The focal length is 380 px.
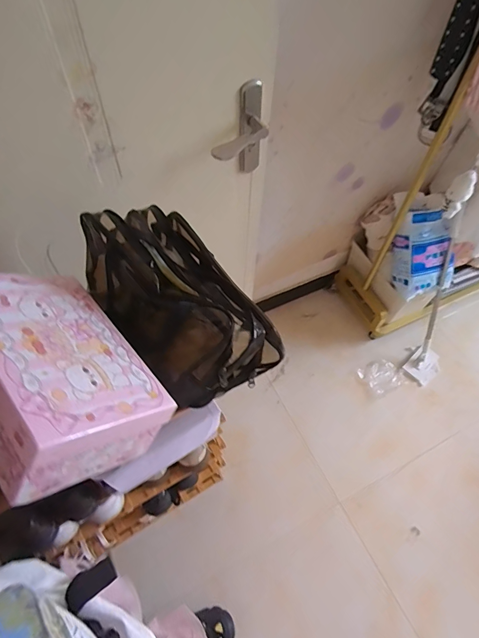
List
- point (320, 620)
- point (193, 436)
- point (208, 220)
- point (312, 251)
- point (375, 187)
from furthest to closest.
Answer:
point (312, 251) → point (375, 187) → point (320, 620) → point (208, 220) → point (193, 436)

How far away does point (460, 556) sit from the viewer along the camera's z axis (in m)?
1.200

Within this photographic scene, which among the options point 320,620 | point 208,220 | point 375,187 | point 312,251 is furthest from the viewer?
point 312,251

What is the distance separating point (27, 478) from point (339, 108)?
3.458ft

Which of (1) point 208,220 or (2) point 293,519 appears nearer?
(1) point 208,220

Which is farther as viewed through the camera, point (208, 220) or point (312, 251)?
point (312, 251)

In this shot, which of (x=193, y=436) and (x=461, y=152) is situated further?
(x=461, y=152)

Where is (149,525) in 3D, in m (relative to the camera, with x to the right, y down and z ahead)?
(-0.284, 0.653, 1.215)

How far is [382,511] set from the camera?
1281mm

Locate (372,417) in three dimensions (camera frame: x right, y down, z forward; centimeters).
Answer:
(50.2, 37.5, 145.5)

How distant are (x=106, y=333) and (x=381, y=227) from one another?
1100 mm

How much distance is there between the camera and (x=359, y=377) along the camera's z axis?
152.0 cm

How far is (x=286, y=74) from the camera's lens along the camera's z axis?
82.9 centimetres

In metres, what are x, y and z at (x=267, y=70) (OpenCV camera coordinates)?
(0.051, -0.455, 0.702)

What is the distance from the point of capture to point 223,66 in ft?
2.186

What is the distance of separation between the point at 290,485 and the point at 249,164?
101.1 cm

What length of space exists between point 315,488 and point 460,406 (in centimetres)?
63.7

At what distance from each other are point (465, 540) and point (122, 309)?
129.9 cm

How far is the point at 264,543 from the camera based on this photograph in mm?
1218

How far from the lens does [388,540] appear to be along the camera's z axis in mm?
1227

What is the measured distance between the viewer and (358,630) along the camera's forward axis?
1.123 meters

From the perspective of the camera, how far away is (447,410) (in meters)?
1.436

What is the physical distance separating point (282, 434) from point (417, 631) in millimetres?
672
